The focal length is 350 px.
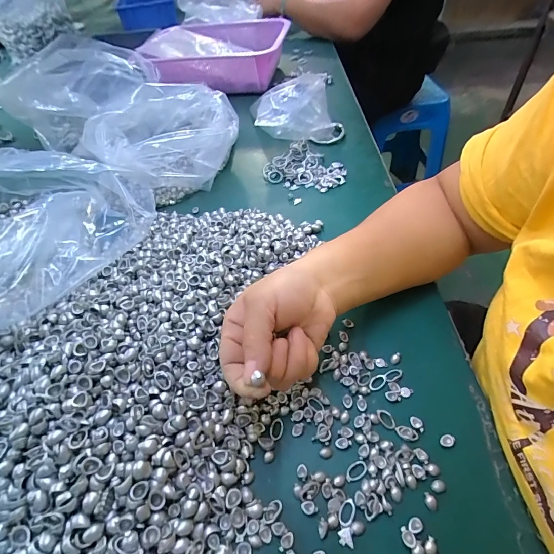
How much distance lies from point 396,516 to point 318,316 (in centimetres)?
14.4

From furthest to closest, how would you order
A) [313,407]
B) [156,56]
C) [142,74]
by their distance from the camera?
[156,56]
[142,74]
[313,407]

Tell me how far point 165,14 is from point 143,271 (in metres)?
1.067

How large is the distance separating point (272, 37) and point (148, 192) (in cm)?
54.0

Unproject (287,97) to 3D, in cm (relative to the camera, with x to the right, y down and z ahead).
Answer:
(1.7, -27.5, 53.3)

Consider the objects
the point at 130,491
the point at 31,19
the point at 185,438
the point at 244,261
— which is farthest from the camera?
the point at 31,19

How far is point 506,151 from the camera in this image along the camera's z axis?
0.850ft

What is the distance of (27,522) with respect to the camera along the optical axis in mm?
222

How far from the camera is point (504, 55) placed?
1.797m

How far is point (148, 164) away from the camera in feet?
1.464

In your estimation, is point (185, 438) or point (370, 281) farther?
point (370, 281)

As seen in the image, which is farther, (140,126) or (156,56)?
(156,56)

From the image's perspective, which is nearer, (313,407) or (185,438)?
(185,438)

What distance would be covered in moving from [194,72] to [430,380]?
0.665 meters

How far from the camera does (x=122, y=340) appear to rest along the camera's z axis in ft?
0.971

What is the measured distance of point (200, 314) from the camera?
31.7 cm

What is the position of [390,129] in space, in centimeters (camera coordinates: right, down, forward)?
(36.3, -47.4, 111.6)

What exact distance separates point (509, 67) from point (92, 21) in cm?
192.9

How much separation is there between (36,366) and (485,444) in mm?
348

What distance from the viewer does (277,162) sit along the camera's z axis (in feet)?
1.692

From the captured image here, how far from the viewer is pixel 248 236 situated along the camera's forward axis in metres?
0.393

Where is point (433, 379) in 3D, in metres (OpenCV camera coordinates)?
(0.132, 0.086, 0.295)

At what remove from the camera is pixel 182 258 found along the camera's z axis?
0.367 meters
